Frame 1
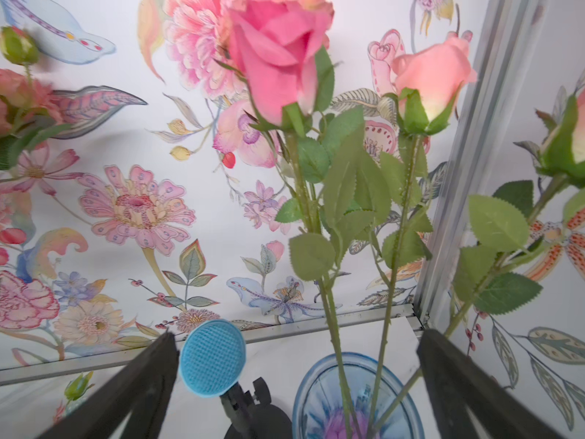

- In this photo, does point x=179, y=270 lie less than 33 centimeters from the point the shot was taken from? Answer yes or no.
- No
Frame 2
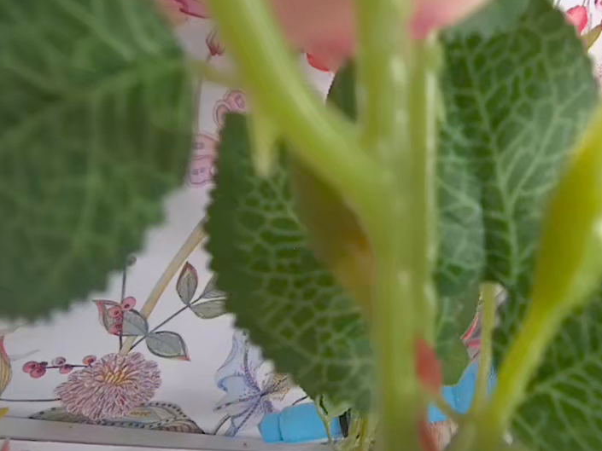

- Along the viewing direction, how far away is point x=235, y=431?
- Approx. 70.6 centimeters
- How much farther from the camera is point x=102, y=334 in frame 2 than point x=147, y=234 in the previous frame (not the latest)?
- 15.1 centimeters
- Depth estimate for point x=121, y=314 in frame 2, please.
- Approx. 53.3 centimeters
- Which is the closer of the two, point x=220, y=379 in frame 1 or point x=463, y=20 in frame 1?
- Point x=220, y=379 in frame 1
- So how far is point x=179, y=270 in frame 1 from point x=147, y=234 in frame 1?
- Approx. 7.9 centimeters
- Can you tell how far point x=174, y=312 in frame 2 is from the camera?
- Approx. 55.8 centimeters
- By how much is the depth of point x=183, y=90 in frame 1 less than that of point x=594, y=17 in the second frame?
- 29.6 centimeters
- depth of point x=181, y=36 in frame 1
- Approx. 26.1 centimeters
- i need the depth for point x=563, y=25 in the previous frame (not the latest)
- Approx. 23.2 centimeters
